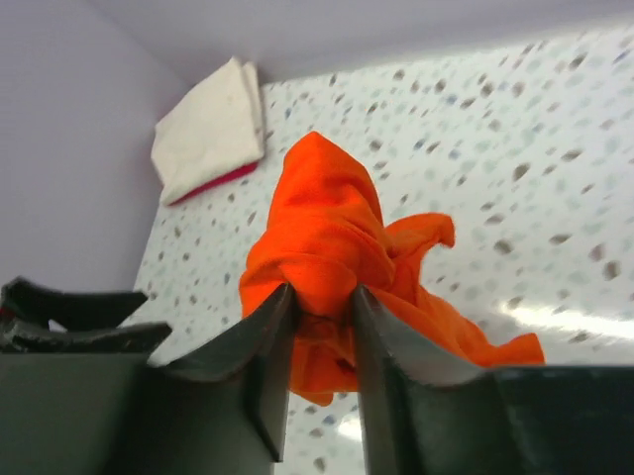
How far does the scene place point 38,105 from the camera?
0.673m

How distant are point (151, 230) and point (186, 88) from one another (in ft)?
1.160

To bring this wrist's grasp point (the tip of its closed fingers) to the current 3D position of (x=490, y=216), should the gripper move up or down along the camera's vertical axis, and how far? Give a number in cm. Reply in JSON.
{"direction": "up", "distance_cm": 5.3}

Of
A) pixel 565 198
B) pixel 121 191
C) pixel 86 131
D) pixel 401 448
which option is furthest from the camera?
pixel 121 191

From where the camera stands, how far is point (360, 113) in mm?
652

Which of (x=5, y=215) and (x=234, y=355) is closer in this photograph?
(x=234, y=355)

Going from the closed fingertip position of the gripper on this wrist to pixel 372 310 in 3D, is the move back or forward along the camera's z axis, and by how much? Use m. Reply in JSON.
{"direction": "back", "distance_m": 0.037}

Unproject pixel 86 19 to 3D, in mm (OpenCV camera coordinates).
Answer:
(-450, -424, 726)

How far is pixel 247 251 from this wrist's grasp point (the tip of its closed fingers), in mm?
558

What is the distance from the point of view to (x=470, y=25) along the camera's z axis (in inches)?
22.19

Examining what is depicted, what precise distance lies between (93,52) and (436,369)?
90.6 centimetres

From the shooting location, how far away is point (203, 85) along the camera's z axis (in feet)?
2.594

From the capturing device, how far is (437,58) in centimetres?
60.6

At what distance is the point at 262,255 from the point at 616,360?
0.428 m

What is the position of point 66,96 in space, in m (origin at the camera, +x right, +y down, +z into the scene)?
(-0.476, -0.272, 0.710)

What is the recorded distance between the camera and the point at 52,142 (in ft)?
2.284

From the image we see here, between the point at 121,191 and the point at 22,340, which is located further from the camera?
the point at 121,191

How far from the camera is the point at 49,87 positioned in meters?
0.684

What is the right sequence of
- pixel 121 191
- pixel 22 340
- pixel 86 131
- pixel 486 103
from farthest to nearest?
1. pixel 121 191
2. pixel 86 131
3. pixel 486 103
4. pixel 22 340

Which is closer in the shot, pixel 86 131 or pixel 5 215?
pixel 5 215

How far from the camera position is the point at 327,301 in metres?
0.136

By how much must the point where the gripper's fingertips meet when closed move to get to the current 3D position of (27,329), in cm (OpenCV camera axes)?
(-22.0, 4.6, 13.7)

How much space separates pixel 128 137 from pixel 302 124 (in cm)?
39.0

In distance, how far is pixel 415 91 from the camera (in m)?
0.610

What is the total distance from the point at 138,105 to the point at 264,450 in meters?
0.910

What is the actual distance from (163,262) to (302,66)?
1.562 feet

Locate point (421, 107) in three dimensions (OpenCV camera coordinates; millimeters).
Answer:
(148, -210, 596)
